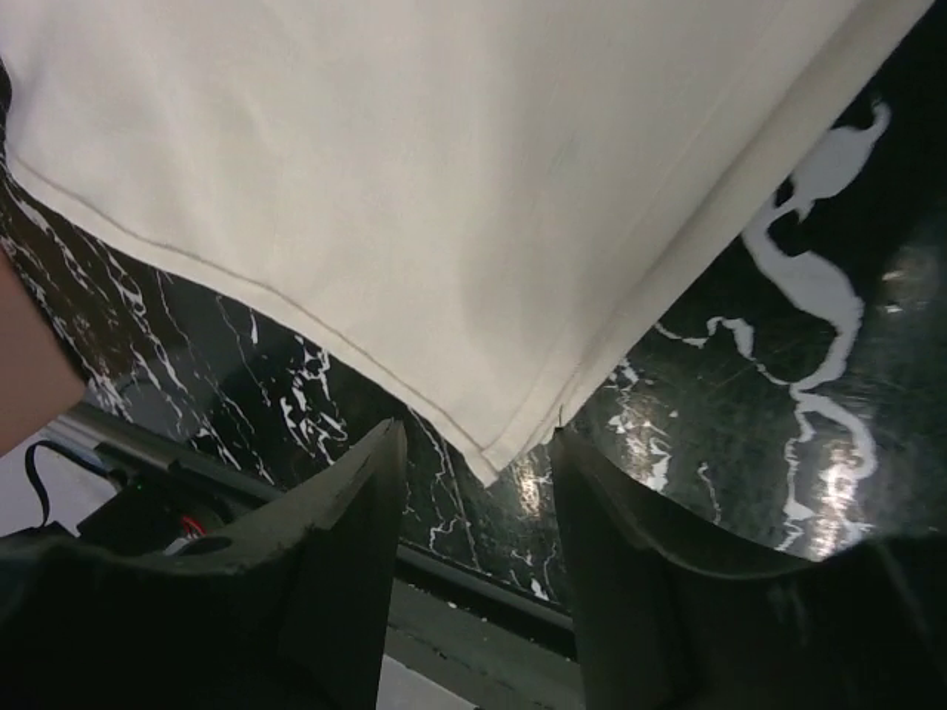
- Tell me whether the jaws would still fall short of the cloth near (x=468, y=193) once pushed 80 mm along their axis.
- no
